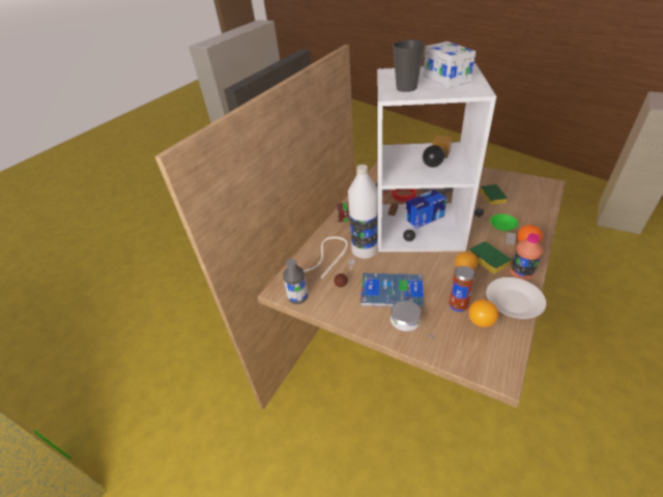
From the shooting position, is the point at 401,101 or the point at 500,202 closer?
the point at 401,101

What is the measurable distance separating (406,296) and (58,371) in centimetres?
200.8

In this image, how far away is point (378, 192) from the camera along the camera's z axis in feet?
3.728

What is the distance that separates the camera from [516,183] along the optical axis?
4.998 ft

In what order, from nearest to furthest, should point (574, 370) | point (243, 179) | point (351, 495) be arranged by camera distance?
point (243, 179) < point (351, 495) < point (574, 370)

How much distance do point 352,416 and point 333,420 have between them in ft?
0.300

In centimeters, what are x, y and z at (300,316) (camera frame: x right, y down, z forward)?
(-8.9, 19.7, 112.4)

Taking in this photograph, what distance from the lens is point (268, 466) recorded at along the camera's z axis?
1.635m

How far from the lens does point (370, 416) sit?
175.9 centimetres

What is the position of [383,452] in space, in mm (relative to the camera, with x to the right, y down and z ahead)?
(221, 866, 1639)

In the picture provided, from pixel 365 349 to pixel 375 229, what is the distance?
3.305ft

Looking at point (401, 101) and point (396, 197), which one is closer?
point (401, 101)

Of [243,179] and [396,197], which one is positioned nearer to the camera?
[243,179]

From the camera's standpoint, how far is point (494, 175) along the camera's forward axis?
1.581 metres

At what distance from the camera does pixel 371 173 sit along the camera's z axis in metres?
1.671

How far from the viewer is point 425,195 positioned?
53.43 inches

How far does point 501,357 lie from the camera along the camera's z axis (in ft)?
3.149

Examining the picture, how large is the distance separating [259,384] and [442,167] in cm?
120.8

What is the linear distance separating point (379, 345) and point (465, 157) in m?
0.639

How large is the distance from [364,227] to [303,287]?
0.264 meters

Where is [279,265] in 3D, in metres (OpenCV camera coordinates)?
(-0.216, 0.070, 1.596)

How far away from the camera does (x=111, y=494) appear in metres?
1.603

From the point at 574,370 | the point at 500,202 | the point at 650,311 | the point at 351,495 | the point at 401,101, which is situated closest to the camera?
the point at 401,101
